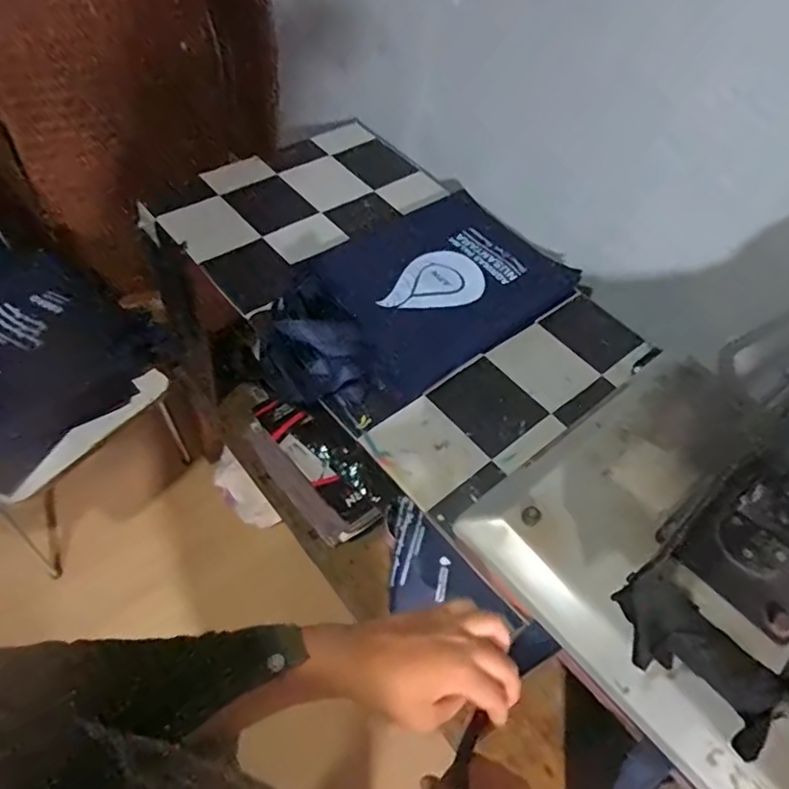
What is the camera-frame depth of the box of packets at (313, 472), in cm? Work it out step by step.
Edges: (259, 402), (371, 528)
True size across the view ≈ 33.9 cm
Size in pixels = √((371 − 259)² + (528 − 402)²) = 169 px
Focal length ≈ 600 px
Depth = focal length × true size ÷ size in pixels = 600 × 33.9 ÷ 169 = 120.4 cm
